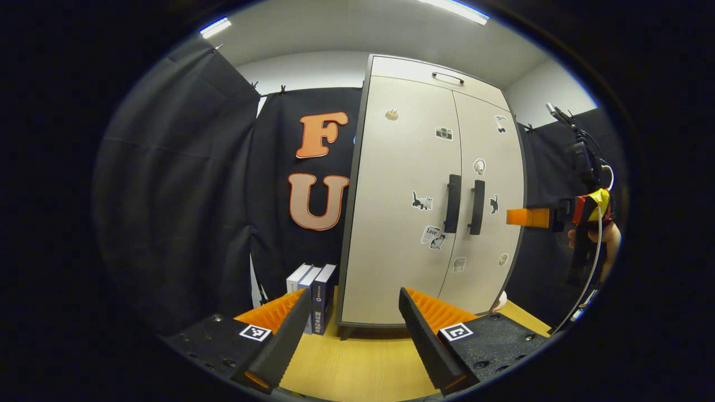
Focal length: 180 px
For the spot at (x=321, y=334) versus the spot at (x=249, y=139), the deeper object is the spot at (x=249, y=139).
The vector from the spot at (x=378, y=206) to the spot at (x=321, y=334) has a length of 512 millimetres.
The spot at (x=299, y=303) has a depth from the camera of 116 millimetres.
Out of the spot at (x=294, y=230) and the spot at (x=461, y=264), the one further from the camera is the spot at (x=294, y=230).
The camera depth at the spot at (x=378, y=206) is 399 millimetres.
The distance of the spot at (x=461, y=264) from the spot at (x=299, y=303) is about 438 millimetres.
